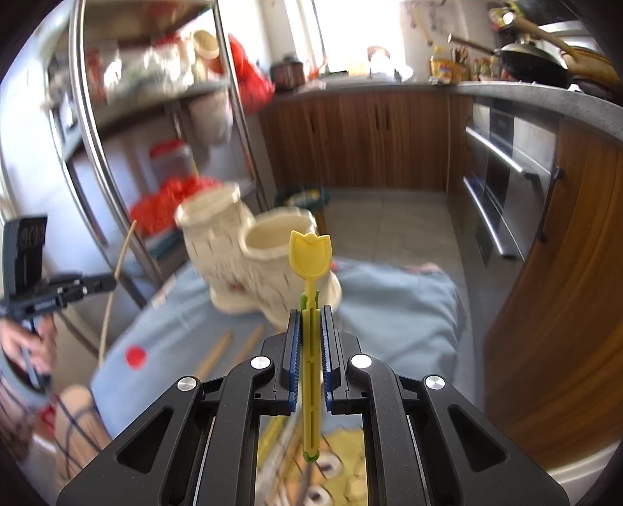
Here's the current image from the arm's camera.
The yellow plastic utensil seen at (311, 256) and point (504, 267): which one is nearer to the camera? The yellow plastic utensil seen at (311, 256)
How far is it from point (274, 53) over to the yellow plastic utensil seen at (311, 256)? 81in
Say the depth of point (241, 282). 10in
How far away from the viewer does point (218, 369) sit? 10in
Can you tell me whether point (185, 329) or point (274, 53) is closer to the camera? Point (185, 329)
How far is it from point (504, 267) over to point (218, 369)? 27in
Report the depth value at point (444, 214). 52in
